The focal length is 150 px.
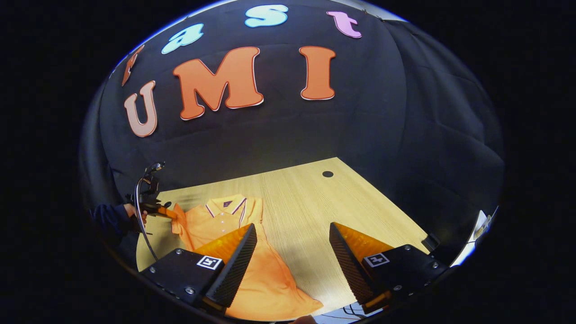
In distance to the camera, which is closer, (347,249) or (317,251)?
(347,249)

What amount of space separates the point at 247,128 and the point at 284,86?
24.9 cm

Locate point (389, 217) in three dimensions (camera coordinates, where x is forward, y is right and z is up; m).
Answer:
(0.382, 0.350, -0.202)

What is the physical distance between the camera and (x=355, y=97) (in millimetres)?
566

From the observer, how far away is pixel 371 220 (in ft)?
1.285

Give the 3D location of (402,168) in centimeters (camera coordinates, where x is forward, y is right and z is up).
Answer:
(72.6, 74.1, -2.2)

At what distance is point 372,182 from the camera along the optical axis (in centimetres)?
89.0

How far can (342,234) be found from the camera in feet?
0.370

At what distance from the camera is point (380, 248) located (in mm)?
77

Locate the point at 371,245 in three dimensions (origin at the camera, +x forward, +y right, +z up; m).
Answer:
(0.084, 0.065, -0.072)

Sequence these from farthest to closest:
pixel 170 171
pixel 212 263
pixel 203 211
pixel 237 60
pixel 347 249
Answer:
pixel 170 171 > pixel 203 211 > pixel 237 60 > pixel 347 249 > pixel 212 263

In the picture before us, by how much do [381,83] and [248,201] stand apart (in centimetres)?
91.2

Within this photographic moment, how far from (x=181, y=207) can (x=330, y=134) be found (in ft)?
2.715

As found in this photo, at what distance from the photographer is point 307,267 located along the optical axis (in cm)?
28.5

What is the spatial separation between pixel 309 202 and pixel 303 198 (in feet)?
0.097

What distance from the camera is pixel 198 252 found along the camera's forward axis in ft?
0.248

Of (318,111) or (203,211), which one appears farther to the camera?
(318,111)

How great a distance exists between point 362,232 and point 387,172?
2.221ft

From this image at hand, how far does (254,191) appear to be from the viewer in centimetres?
60.8

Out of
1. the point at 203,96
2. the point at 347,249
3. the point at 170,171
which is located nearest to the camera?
the point at 347,249

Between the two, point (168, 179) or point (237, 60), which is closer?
point (237, 60)

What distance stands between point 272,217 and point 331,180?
0.323 metres

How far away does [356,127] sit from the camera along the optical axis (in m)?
0.668
